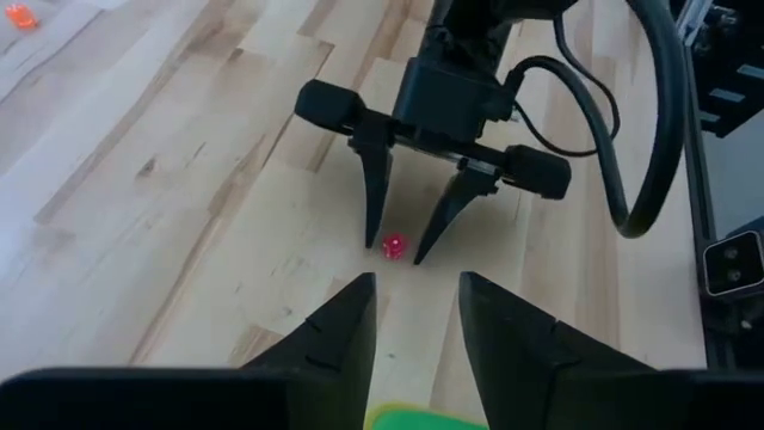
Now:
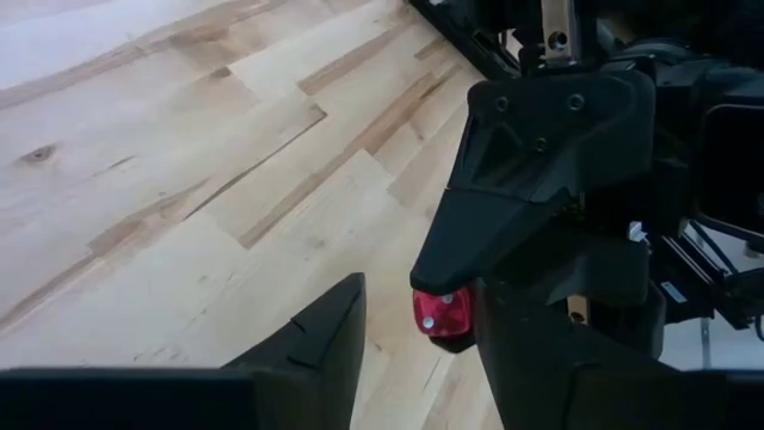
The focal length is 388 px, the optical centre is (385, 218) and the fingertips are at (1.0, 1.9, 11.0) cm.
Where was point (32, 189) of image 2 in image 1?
[153, 192]
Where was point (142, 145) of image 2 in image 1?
[206, 132]
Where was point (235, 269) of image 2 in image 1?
[312, 193]
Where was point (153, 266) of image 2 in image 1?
[255, 211]
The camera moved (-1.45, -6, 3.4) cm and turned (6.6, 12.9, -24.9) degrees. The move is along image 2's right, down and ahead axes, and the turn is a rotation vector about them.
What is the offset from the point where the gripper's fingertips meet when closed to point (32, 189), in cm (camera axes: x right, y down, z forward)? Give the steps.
Same point in image 1: (153, 192)
Lens distortion: small
With the camera's turn undone = (153, 192) rotated by (-6.6, -12.9, 24.9) degrees = (53, 104)
Disparity in y = 104 − 189 = -85 px
Pixels from centre = 104 − 218 = -114 px
Depth = (focal length × move down − pixels from centre × move ahead) ÷ disparity = (388 × (-6) − (-114) × 3.4) ÷ (-85) = (-2328 − (-387.6)) ÷ (-85) = -1940.4 ÷ (-85) = 22.8 cm
Right of the camera ≈ -21.0 cm
Down from the camera ≈ -1.7 cm
From the fingertips = (right, down, depth) − fingertips = (-21.0, -1.7, 22.8) − (1.0, 1.9, 11.0) = (-22.0, -3.6, 11.8) cm
Between the fingers? no
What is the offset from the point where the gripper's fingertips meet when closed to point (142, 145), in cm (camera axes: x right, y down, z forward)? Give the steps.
Same point in image 1: (206, 132)
Lens distortion: small
With the camera's turn undone = (206, 132) rotated by (-6.6, -12.9, 24.9) degrees = (149, 76)
Disparity in y = 76 − 145 = -69 px
Pixels from centre = 76 − 218 = -142 px
Depth = (focal length × move down − pixels from centre × move ahead) ÷ disparity = (388 × (-6) − (-142) × 3.4) ÷ (-69) = (-2328 − (-482.8)) ÷ (-69) = -1845.2 ÷ (-69) = 26.7 cm
Right of the camera ≈ -16.9 cm
Down from the camera ≈ -5.1 cm
From the fingertips = (right, down, depth) − fingertips = (-16.9, -5.1, 26.7) − (1.0, 1.9, 11.0) = (-17.9, -7.0, 15.7) cm
Between the fingers? no
